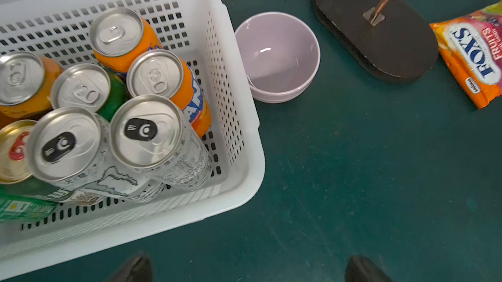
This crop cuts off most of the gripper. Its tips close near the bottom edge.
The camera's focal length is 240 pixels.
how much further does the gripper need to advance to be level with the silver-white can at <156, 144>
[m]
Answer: about 0.09 m
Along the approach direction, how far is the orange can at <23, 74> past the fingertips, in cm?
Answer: about 17 cm
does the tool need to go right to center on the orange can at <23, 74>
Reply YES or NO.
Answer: NO
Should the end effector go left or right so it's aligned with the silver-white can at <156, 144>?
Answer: left
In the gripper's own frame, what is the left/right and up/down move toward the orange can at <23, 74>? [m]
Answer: left by 0.22 m / up by 0.03 m
